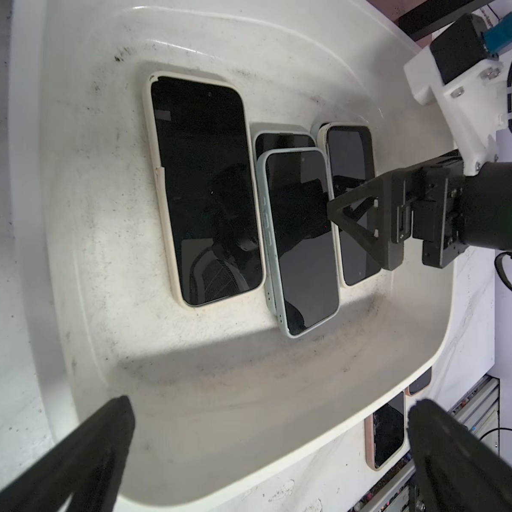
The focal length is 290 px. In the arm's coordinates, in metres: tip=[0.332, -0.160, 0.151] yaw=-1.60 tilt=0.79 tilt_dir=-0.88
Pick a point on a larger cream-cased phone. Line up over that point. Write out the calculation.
Larger cream-cased phone: at (204, 190)
Going straight down, the gripper lands at: (159, 333)
Offset right in the image ≈ 0.027 m
Offset up in the image ≈ 0.096 m
Image right, in the arm's axes = (cos(yaw), sin(yaw)) = (cos(-1.60), sin(-1.60)) = (-0.029, -1.000)
Image up, in the arm's axes = (-sin(yaw), cos(yaw)) = (1.000, -0.029)
Move = offset right · image right + offset up · image up = 0.027 · (-0.029, -1.000) + 0.096 · (1.000, -0.029) = (0.095, -0.030) m
New position = tip + move = (0.332, -0.160) + (0.095, -0.030) = (0.427, -0.190) m
Length of the move = √(0.095² + (-0.030)²) = 0.100 m
Lined up to begin with (within 0.02 m)? 0.100 ≥ 0.02, so no
